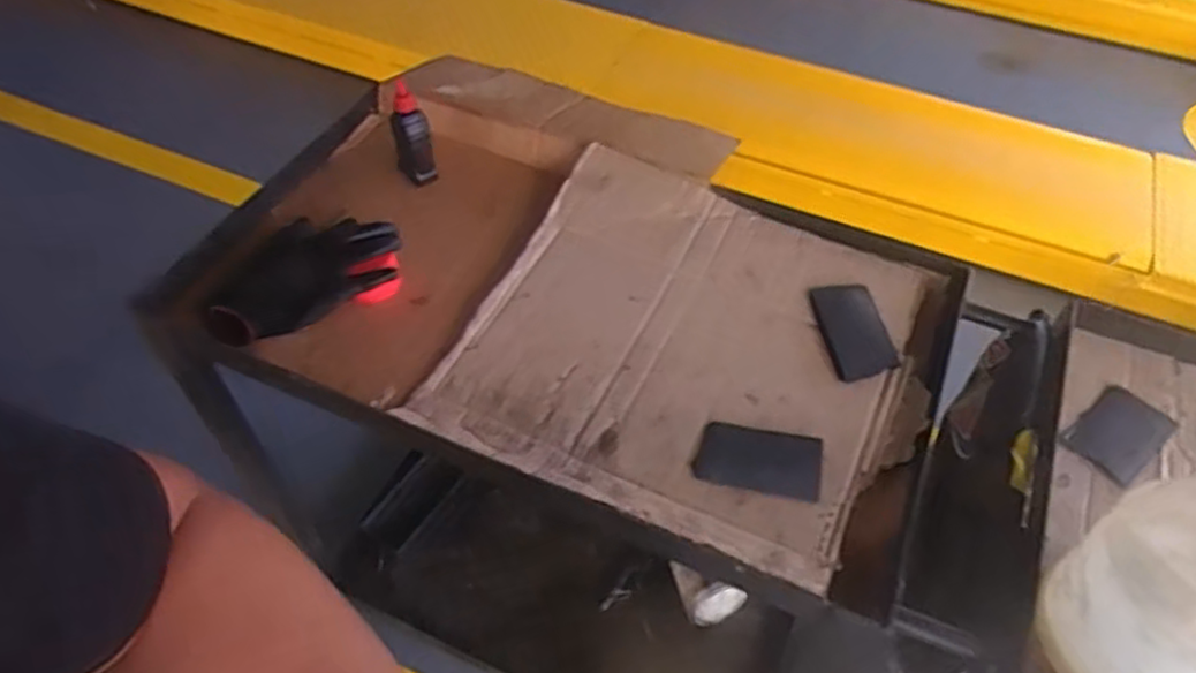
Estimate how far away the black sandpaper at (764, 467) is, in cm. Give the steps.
Edges: (697, 448), (821, 472)
Actual size ≈ 12.3 cm
Size in the image = √((821 − 697)² + (472 − 448)²) = 126 px
Focal length ≈ 800 px
Depth = focal length × actual size / size in the image = 800 × 12.3 / 126 = 78.1 cm
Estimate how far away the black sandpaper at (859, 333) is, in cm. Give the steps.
Edges: (834, 284), (871, 377)
Actual size ≈ 11.0 cm
Size in the image = √((871 − 834)² + (377 − 284)²) = 100 px
Depth = focal length × actual size / size in the image = 800 × 11.0 / 100 = 88.0 cm
